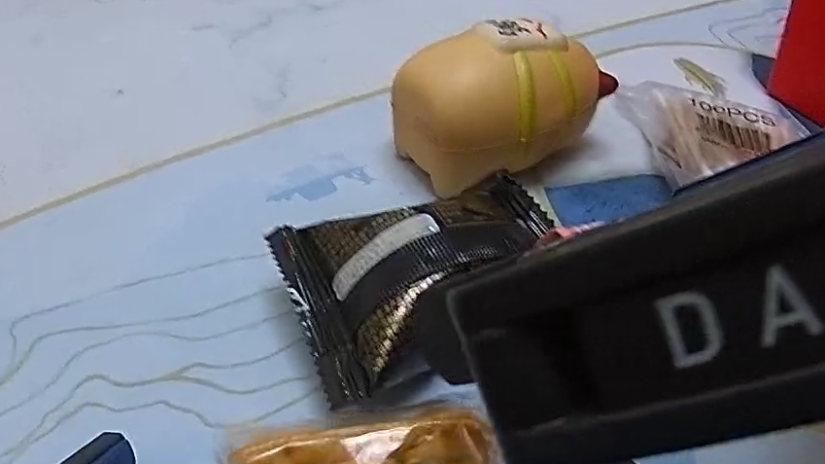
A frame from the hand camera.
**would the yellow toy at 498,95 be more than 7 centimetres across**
no

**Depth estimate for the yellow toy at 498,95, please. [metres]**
0.213 metres

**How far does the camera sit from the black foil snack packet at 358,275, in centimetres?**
17.1 centimetres

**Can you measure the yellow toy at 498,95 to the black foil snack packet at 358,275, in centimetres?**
8.1 centimetres

